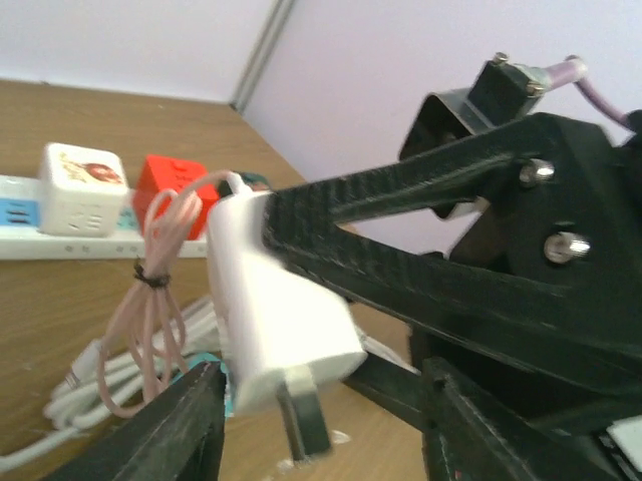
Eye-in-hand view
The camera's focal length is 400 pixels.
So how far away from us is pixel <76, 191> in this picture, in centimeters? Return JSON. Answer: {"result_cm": 30.5}
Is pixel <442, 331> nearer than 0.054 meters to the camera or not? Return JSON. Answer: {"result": false}
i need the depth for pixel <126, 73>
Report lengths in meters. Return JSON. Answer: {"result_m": 0.628}
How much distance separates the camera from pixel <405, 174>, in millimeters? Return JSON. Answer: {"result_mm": 93}
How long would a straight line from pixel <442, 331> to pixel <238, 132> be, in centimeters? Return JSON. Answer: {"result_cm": 71.2}
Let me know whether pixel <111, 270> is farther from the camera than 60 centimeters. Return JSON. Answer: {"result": false}
